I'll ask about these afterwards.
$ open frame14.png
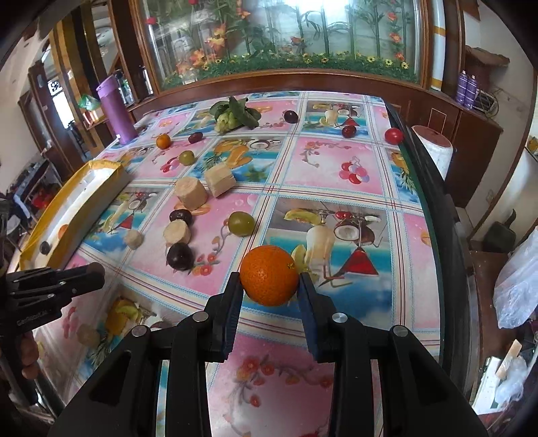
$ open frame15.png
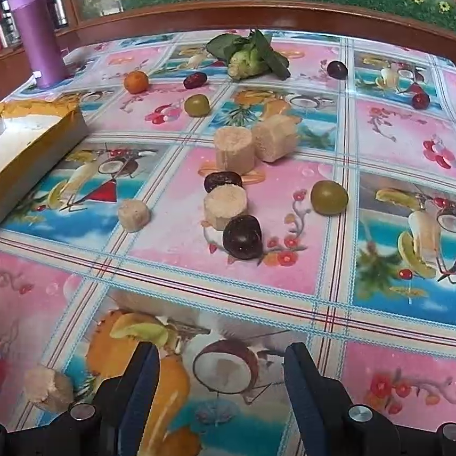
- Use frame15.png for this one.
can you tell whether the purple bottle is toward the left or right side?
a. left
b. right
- a
